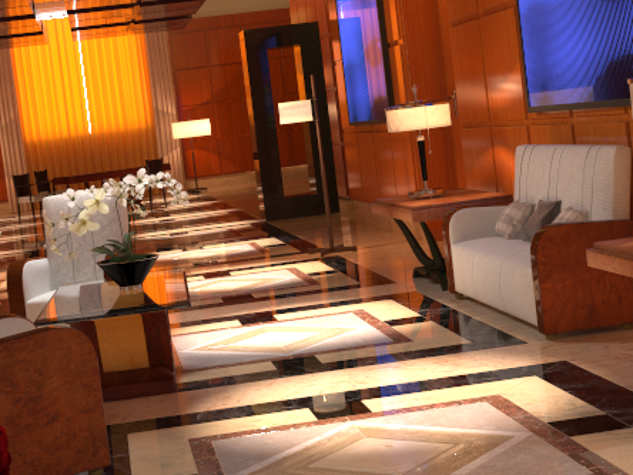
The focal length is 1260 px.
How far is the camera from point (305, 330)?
7667 mm

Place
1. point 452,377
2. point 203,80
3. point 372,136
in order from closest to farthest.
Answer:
point 452,377 < point 372,136 < point 203,80

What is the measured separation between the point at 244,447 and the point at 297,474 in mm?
508

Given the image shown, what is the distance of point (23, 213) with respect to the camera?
26.2 meters

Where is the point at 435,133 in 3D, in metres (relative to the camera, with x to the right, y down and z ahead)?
(1.09, -0.96, 11.71)

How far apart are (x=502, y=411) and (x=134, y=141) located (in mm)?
22812

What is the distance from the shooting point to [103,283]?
22.9 feet

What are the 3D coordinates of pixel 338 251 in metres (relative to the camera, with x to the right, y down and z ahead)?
(0.20, 0.13, 11.76)

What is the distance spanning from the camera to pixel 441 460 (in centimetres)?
459

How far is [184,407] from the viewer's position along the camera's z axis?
5.89 m

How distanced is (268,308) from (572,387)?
3519 millimetres

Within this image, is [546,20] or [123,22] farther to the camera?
[123,22]

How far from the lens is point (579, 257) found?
6.49 m

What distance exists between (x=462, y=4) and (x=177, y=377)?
14.1 ft

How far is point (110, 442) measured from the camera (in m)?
5.35

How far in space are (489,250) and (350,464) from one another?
119 inches

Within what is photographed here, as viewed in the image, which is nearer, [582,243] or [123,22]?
[582,243]

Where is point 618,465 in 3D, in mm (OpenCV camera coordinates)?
(997, 756, 4310)

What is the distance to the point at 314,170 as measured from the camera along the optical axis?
16.4m

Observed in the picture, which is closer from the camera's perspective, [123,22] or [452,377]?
[452,377]

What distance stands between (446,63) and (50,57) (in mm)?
16961

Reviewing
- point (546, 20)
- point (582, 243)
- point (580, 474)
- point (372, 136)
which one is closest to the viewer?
point (580, 474)

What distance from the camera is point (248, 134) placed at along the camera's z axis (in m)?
27.9
